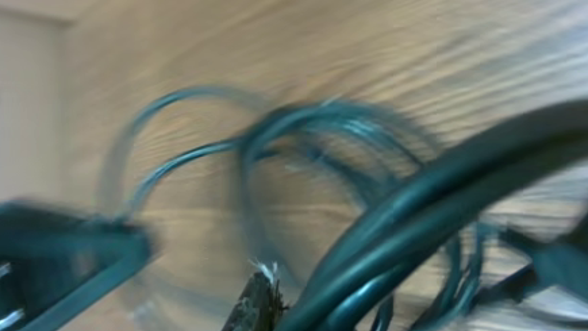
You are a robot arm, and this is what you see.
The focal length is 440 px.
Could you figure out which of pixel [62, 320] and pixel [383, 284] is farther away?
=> Pixel [62, 320]
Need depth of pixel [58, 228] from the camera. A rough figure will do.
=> 20 centimeters
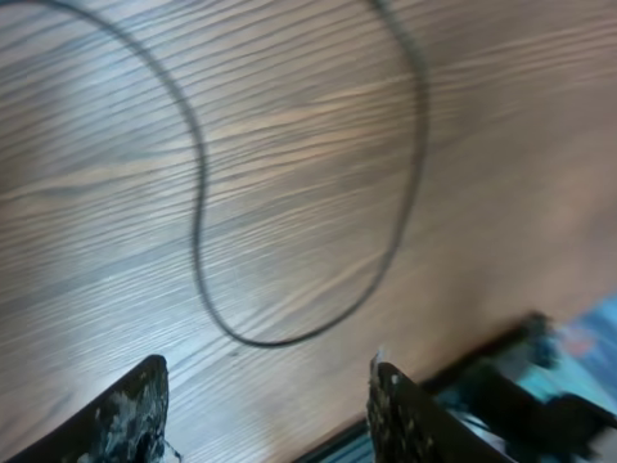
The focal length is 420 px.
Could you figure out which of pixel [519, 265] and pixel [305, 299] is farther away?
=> Pixel [519, 265]
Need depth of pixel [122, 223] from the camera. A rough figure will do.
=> 30 centimeters
